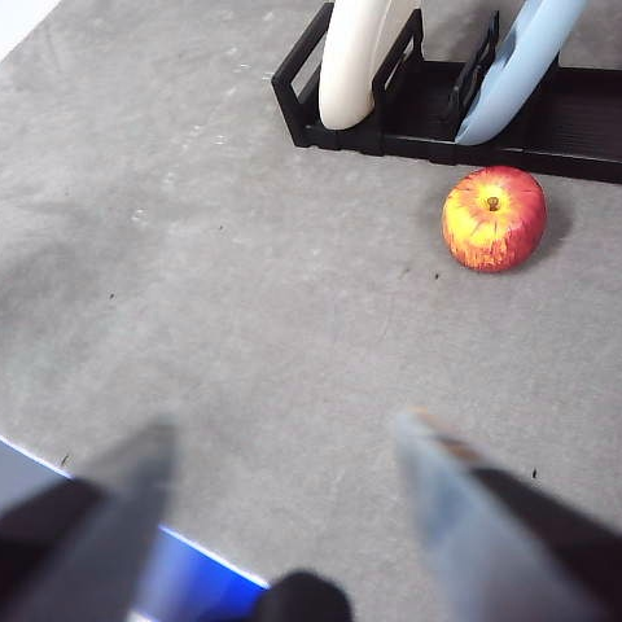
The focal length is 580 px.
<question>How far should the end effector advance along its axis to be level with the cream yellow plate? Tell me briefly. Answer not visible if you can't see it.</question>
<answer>The cream yellow plate is 37.4 centimeters ahead.</answer>
